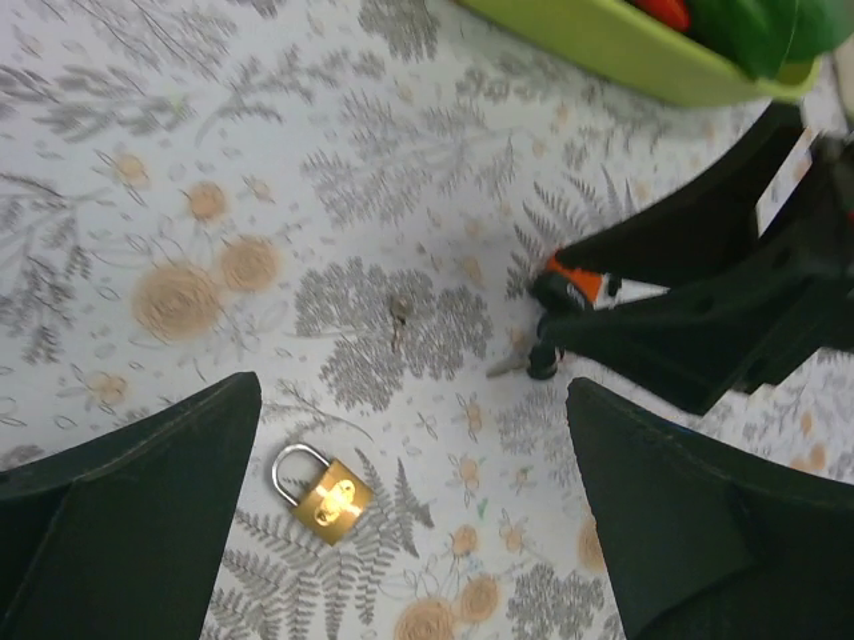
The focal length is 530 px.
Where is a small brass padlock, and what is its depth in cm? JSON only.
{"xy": [334, 506], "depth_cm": 28.0}
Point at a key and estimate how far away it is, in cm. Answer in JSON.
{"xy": [398, 307], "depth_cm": 32.0}
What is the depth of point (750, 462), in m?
0.087
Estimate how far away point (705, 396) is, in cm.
23.5
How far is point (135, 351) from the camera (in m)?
0.254
